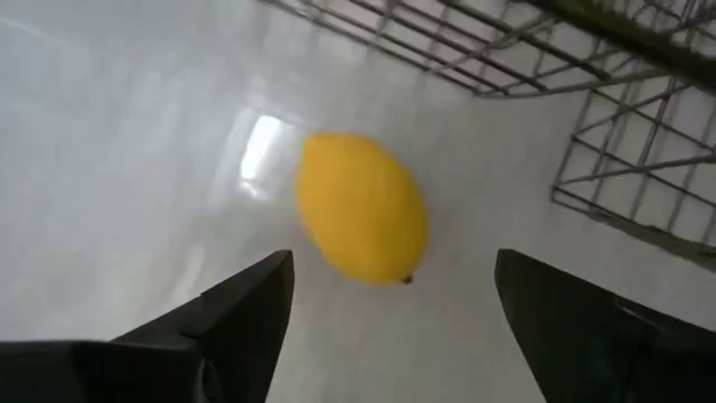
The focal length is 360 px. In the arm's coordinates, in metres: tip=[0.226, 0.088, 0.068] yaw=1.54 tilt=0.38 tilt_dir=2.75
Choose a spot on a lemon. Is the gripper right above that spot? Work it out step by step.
Lemon: at (360, 209)
Spot straight below the gripper: (373, 252)
Offset right in the image: about -0.006 m
Offset up in the image: about 0.017 m
Image right, in the arm's axes = (cos(yaw), sin(yaw)) = (cos(1.54), sin(1.54)) = (0.031, 1.000)
Image up, in the arm's axes = (-sin(yaw), cos(yaw)) = (-1.000, 0.031)
Move = offset right * image right + offset up * image up = -0.006 * (0.031, 1.000) + 0.017 * (-1.000, 0.031) = (-0.017, -0.005) m
Goal = tip + move = (0.226, 0.088) + (-0.017, -0.005) = (0.209, 0.083) m
Length of the move = sqrt((-0.017)^2 + (-0.005)^2) = 0.018 m
Lined up (within 0.02 m)? 0.018 < 0.02, so yes
